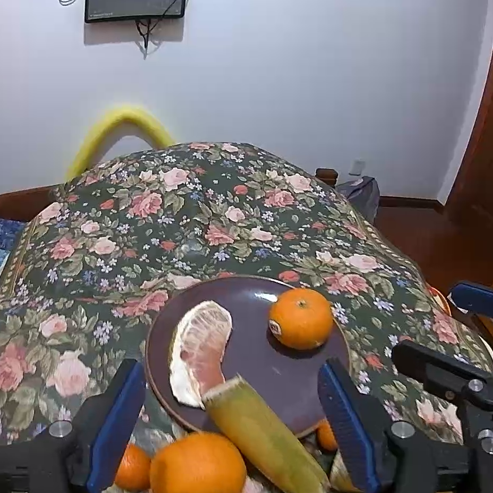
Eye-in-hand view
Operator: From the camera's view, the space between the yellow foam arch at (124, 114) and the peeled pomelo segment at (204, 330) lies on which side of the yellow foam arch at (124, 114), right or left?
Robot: Right
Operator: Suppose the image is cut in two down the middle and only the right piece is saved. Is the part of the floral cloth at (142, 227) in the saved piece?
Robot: No
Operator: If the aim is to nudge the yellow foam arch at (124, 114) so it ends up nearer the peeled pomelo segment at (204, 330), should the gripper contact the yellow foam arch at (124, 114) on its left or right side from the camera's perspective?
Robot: Left
